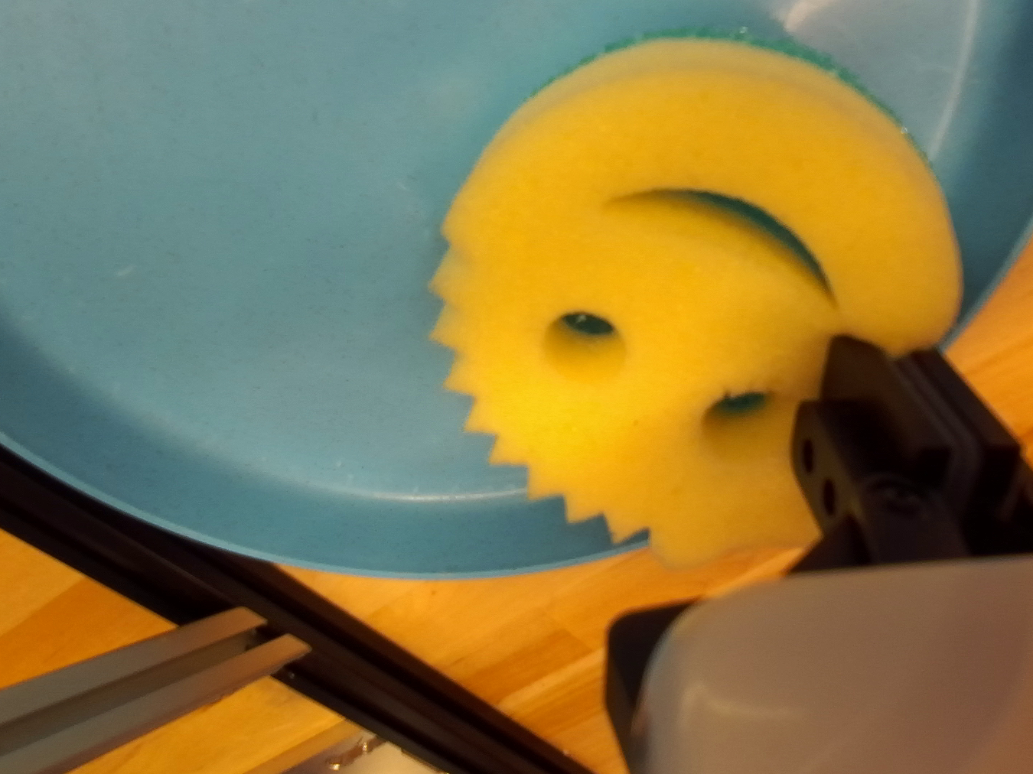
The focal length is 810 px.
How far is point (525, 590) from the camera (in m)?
0.264
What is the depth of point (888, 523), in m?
0.106
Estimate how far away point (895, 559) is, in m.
0.099
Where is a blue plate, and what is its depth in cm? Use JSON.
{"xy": [205, 307], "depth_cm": 18.7}
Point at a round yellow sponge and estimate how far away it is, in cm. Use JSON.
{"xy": [678, 292], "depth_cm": 14.6}
